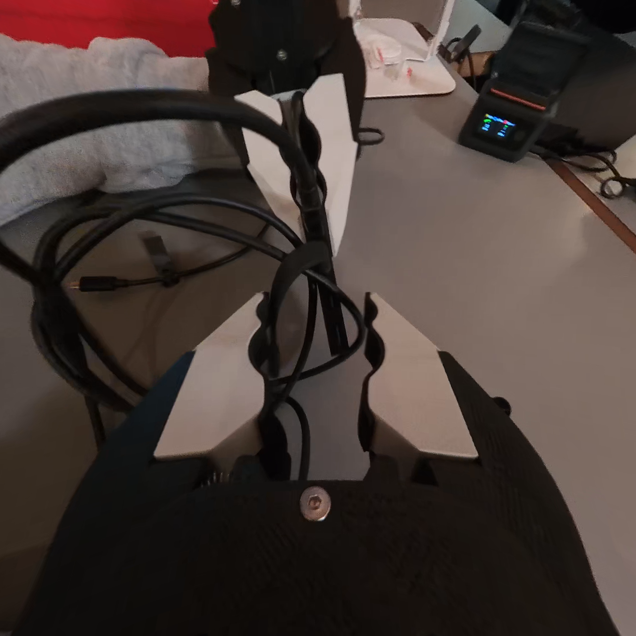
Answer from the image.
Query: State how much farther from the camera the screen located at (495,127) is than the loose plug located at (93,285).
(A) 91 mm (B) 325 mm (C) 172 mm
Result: (A)
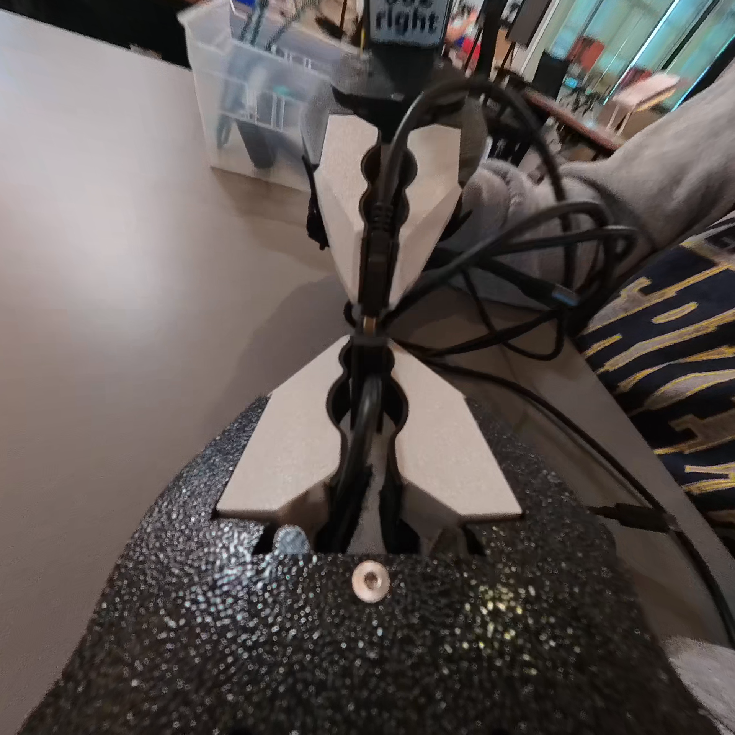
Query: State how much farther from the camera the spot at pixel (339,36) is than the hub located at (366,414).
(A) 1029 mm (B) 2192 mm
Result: (B)
